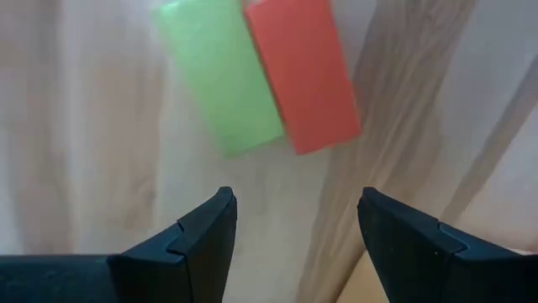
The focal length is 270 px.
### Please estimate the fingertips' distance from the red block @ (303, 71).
Estimated at 2.0 inches.

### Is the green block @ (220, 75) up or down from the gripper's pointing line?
It's up in the gripper's frame.

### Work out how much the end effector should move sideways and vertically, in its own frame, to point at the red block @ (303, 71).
It's 0.1 inches to the right and 1.9 inches up.

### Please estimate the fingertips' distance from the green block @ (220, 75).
Estimated at 2.2 inches.

